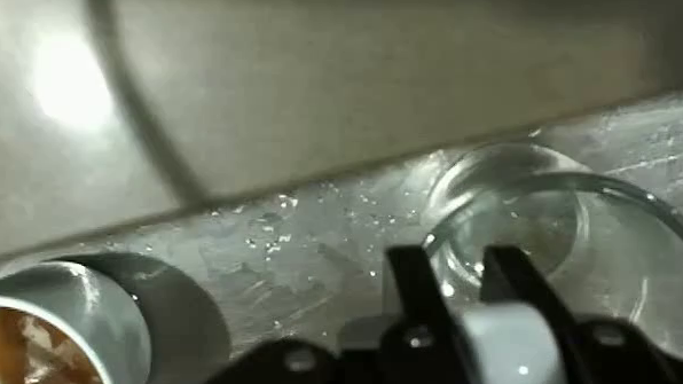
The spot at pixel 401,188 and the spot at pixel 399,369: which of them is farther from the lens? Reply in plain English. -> The spot at pixel 401,188 is the farther one.
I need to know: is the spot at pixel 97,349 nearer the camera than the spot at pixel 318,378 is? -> no
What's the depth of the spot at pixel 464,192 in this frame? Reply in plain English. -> Roughly 33.5 cm.
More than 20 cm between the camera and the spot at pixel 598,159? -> yes
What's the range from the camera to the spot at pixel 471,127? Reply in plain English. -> Maybe 14.9 cm.
